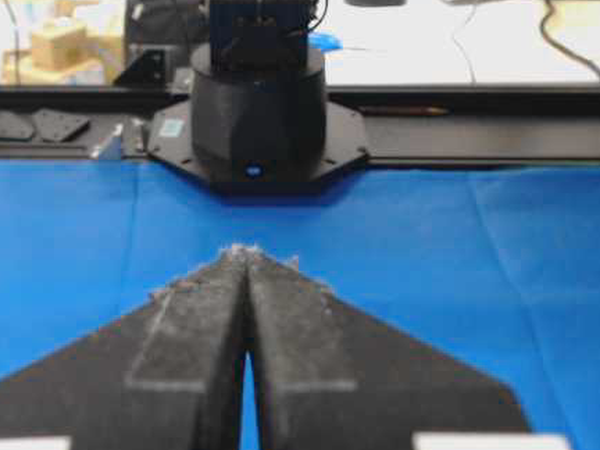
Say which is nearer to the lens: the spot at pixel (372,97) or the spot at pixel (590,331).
spot at pixel (590,331)
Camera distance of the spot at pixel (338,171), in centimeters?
77.4
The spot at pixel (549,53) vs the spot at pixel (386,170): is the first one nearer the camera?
no
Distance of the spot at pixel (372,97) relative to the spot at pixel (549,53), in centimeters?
38.8
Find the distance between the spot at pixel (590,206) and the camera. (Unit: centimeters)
75.7
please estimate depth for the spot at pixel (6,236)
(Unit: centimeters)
68.4
